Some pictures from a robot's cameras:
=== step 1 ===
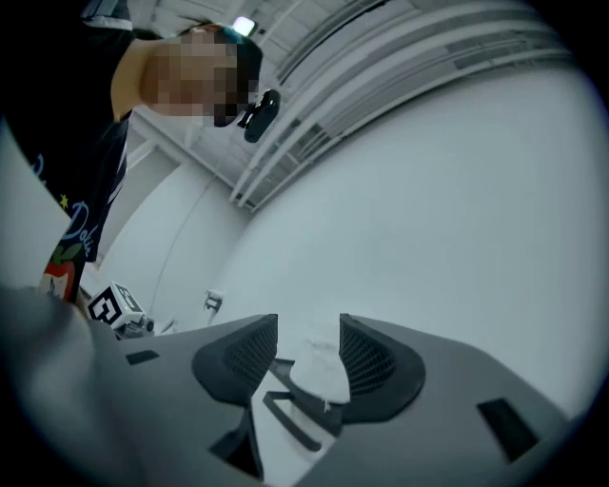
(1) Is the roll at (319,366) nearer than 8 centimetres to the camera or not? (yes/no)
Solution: no
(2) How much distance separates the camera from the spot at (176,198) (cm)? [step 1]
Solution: 169.4
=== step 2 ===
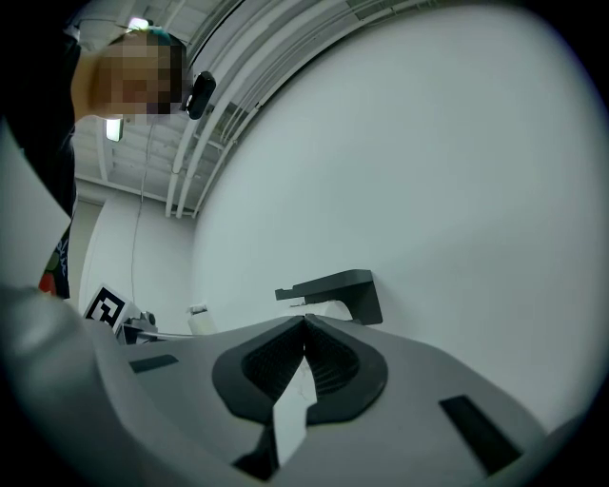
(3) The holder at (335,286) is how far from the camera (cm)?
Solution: 19.4
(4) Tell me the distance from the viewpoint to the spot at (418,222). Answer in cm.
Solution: 21.1
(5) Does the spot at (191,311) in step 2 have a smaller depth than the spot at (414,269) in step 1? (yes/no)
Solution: no
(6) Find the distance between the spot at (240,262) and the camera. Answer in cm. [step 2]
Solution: 60.7
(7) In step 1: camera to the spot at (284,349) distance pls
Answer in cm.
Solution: 33.8
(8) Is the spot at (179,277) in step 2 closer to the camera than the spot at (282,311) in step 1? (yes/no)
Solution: no
